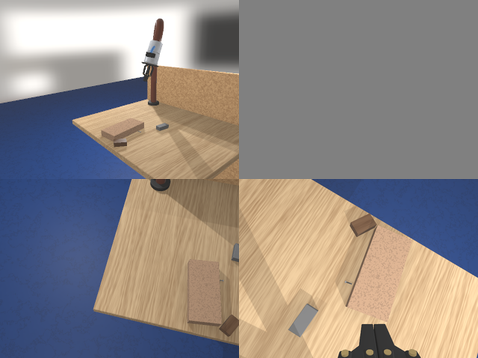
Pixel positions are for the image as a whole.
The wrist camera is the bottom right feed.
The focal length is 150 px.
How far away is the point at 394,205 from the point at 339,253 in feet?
4.105

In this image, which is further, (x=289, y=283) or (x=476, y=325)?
(x=476, y=325)

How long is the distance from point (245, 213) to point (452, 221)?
1.752m

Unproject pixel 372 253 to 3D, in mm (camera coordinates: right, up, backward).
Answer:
(38, 39, -408)

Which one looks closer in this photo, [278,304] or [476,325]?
[278,304]

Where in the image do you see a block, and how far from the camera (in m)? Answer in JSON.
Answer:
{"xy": [303, 320], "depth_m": 0.360}

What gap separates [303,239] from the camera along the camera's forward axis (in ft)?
1.365

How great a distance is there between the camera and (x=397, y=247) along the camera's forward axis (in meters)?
0.425

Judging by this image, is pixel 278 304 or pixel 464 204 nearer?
pixel 278 304

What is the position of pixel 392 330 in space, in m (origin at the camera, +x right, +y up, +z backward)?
(0.091, -0.169, -0.417)

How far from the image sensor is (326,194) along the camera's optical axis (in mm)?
453

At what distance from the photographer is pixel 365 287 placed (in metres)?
0.387

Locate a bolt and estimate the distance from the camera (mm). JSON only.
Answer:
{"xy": [348, 282], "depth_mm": 413}

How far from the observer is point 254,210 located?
406 mm

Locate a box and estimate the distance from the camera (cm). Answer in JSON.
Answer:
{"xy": [380, 274], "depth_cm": 40.1}

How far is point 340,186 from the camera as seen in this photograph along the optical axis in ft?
4.601

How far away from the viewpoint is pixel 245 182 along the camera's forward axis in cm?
41.5

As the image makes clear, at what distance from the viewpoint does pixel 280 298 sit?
1.244ft

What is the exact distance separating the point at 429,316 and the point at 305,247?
0.402 m

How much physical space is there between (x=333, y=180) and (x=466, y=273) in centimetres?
134.6
